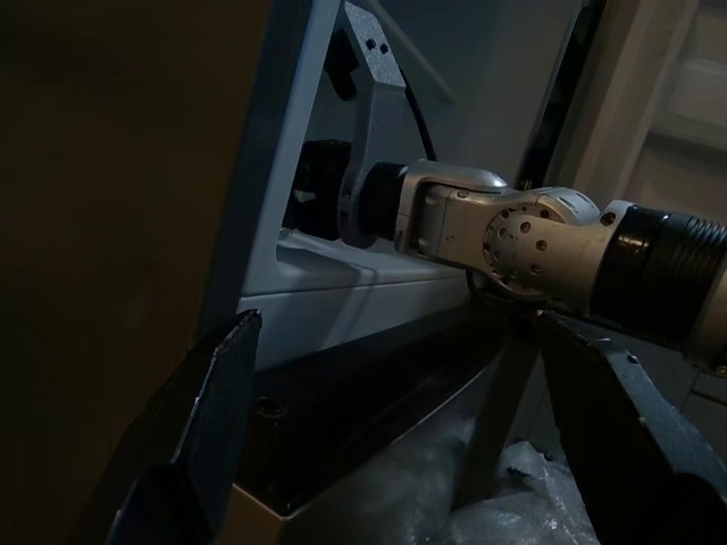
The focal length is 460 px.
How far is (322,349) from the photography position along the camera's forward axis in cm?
23.4

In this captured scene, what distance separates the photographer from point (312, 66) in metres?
0.15

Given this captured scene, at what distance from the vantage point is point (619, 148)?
18.72 inches

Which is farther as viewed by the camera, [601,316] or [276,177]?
[601,316]

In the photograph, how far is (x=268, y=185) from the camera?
14.9 centimetres

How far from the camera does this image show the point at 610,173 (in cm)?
48.0

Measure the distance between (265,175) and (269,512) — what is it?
0.11 metres

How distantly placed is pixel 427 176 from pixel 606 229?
99 mm

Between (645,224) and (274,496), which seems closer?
(274,496)

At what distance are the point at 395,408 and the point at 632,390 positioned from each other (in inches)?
6.03

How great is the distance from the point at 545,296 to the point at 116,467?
0.23m

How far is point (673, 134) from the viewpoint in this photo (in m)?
0.50

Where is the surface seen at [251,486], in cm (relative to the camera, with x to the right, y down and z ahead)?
(-3.6, 6.9, 14.6)

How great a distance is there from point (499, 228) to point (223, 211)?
6.28 inches

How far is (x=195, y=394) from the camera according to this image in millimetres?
72

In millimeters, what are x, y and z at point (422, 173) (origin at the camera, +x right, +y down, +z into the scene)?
(33, -58, 266)

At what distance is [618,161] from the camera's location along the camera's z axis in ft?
1.56

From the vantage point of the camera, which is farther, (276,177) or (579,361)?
(276,177)

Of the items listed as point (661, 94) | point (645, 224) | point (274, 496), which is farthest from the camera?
point (661, 94)

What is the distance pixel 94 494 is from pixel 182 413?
0.01m

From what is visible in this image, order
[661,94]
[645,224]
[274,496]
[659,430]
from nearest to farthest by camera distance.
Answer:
1. [659,430]
2. [274,496]
3. [645,224]
4. [661,94]

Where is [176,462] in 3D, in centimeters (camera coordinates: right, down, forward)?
(-2.6, 2.6, 6.2)

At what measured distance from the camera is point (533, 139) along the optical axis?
1.745ft
